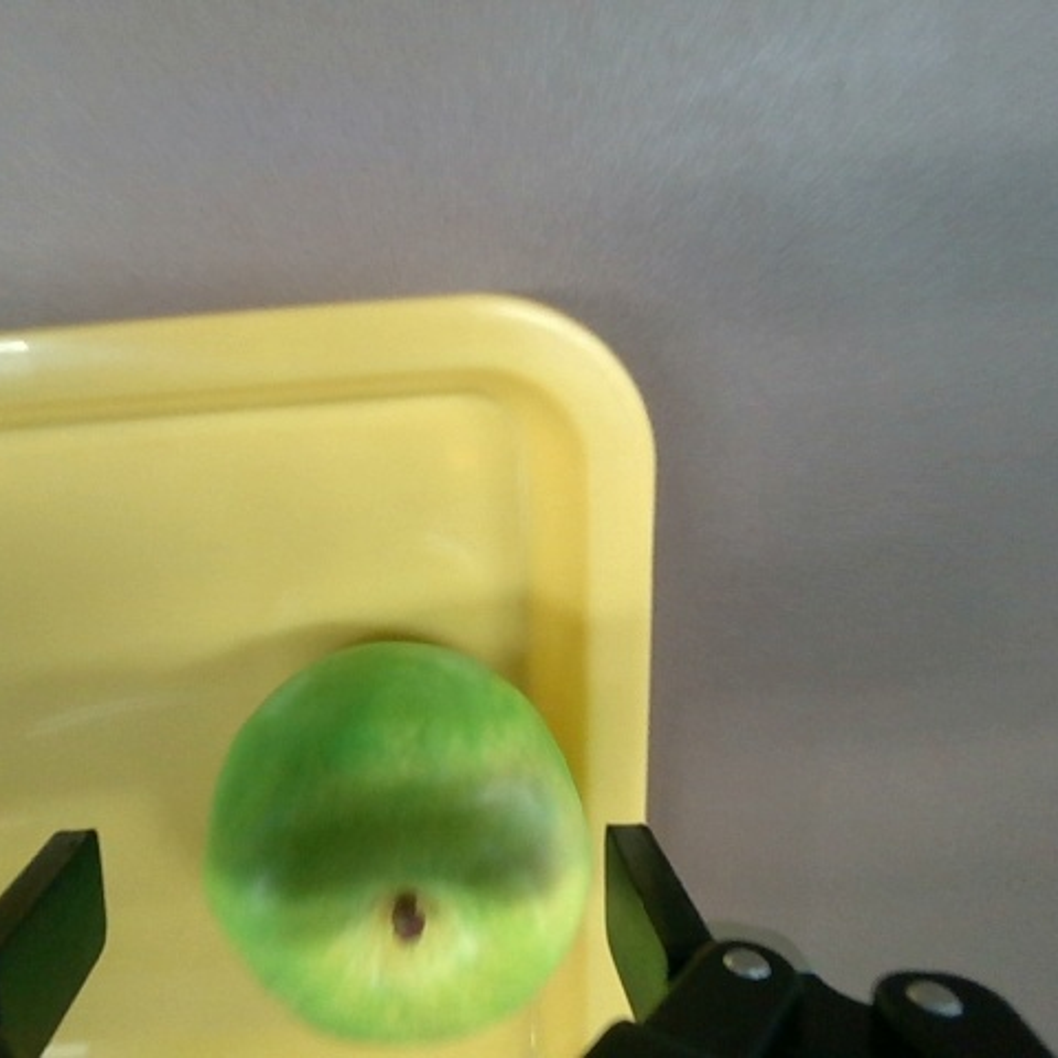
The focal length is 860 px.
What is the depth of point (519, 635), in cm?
21.2
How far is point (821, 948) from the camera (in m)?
0.260
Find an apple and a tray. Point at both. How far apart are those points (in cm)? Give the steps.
Apple: at (400, 867), depth ≈ 15.9 cm
Tray: at (144, 355), depth ≈ 16.6 cm
Gap across the image ≈ 10.9 cm
Depth gap = 16.6 − 15.9 = 0.7 cm
Straight-line distance = √(gap across the image² + depth gap²) = √(10.9² + 0.7²) = 10.9 cm
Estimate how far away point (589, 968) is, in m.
0.222
